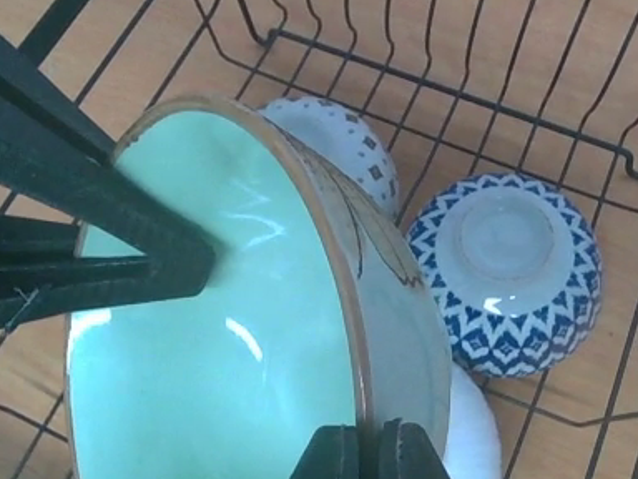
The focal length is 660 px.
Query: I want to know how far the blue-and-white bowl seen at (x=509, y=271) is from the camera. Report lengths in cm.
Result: about 31.4cm
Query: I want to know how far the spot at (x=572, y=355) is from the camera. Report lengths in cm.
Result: about 37.2cm
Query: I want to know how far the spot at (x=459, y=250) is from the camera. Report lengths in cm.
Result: about 32.4cm
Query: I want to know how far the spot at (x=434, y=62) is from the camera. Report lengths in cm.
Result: about 45.2cm
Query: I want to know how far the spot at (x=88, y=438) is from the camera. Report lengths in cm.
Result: about 17.3cm
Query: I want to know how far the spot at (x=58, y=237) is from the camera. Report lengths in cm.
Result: about 18.4cm
